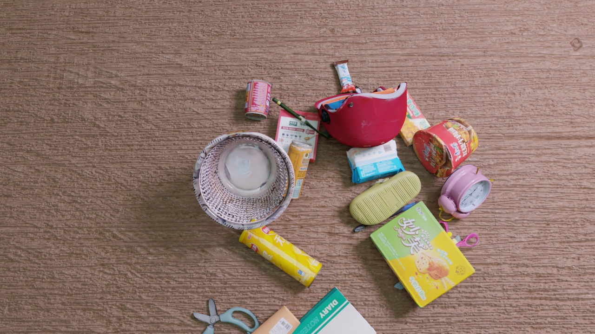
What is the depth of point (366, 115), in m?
1.00
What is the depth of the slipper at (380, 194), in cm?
108.9
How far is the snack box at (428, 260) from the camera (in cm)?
104.3
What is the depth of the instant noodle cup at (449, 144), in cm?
108.7
